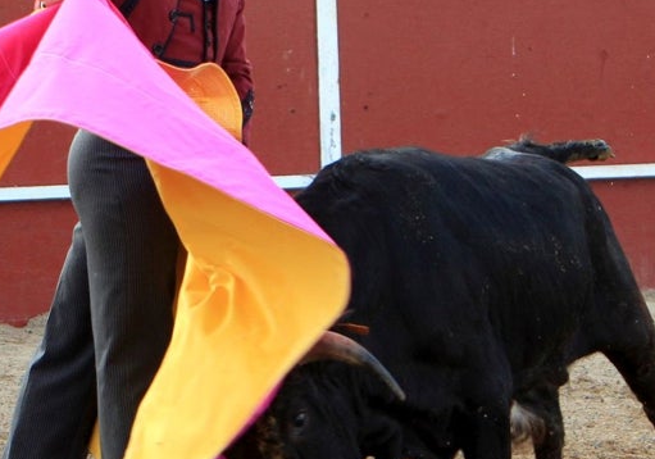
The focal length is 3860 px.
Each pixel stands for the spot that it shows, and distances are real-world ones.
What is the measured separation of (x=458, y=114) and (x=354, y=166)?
28.1ft

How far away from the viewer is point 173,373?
6999mm

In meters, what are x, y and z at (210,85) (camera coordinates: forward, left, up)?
(7.66, 0.23, 0.29)

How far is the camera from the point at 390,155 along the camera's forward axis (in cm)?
799

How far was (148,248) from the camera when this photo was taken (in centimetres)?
748

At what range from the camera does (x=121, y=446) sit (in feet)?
24.7

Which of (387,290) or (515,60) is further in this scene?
(515,60)

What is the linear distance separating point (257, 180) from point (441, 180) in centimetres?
111

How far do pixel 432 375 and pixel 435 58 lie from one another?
346 inches

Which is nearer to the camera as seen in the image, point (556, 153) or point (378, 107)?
point (556, 153)

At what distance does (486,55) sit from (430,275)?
8.84 m

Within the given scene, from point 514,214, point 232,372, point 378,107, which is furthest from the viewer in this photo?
point 378,107

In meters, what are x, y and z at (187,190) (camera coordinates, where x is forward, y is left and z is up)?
(7.03, 0.25, 0.07)

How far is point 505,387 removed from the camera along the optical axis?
25.4 ft

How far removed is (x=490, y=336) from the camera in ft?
25.4

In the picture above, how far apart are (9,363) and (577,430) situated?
2827 mm

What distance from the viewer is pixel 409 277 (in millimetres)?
7579

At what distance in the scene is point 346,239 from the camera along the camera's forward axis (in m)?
7.47

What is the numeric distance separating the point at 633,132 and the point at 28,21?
923cm

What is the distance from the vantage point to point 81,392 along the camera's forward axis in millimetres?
7996

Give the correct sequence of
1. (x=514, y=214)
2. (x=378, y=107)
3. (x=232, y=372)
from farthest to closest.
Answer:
(x=378, y=107) → (x=514, y=214) → (x=232, y=372)

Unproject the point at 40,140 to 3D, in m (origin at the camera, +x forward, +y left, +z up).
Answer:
(15.45, 1.15, 0.36)

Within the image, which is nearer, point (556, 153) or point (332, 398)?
point (332, 398)
